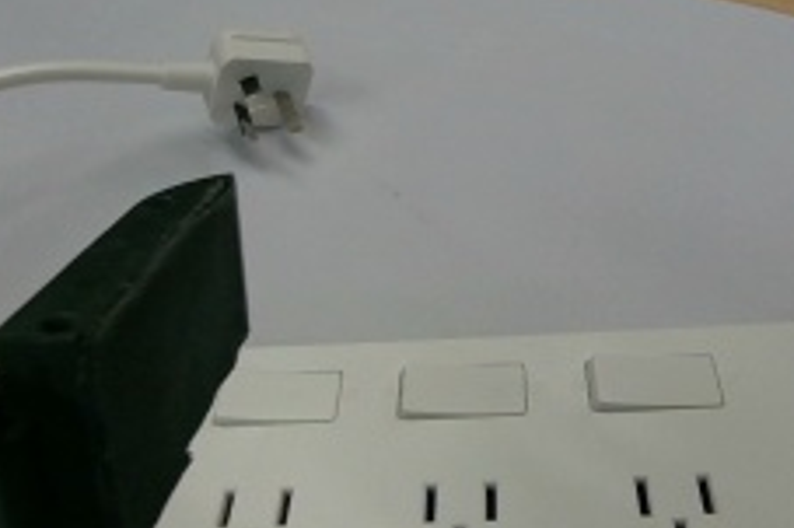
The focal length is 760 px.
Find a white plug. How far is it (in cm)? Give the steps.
Position in the image: (264, 68)
Opposite edges: (215, 82), (306, 89)
Size in the image = √((306 - 215)² + (89 - 82)²) = 91 px
True size ≈ 3.3 cm
Distance = focal length × true size / size in the image = 760 × 3.3 / 91 = 27.6 cm
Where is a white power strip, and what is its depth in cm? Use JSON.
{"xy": [666, 452], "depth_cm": 16.0}
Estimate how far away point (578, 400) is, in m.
0.17
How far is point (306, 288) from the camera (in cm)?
23.7
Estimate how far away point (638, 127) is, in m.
0.28
